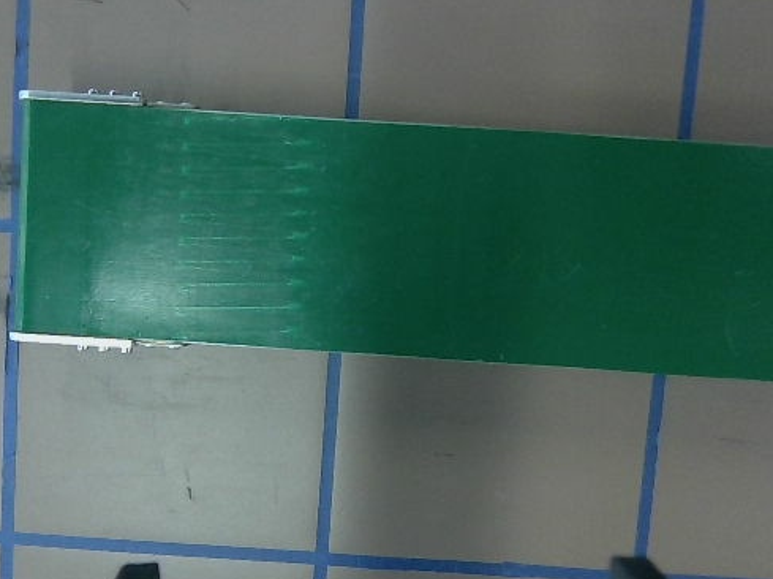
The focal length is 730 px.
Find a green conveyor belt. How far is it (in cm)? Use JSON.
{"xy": [435, 241], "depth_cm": 46.7}
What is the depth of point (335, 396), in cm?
54.6
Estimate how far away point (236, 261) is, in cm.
47.1
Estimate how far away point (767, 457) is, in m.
0.54
